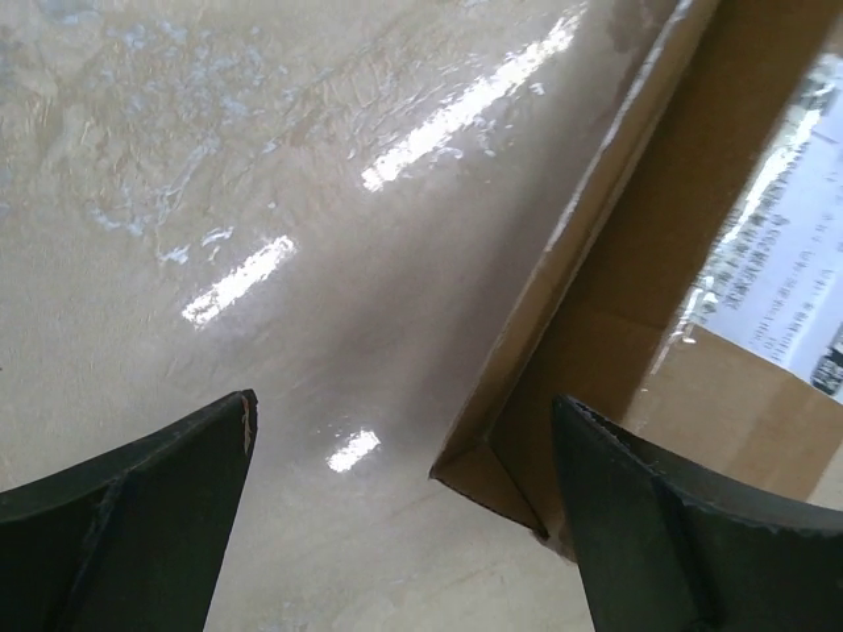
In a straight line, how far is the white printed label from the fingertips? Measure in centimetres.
10.4
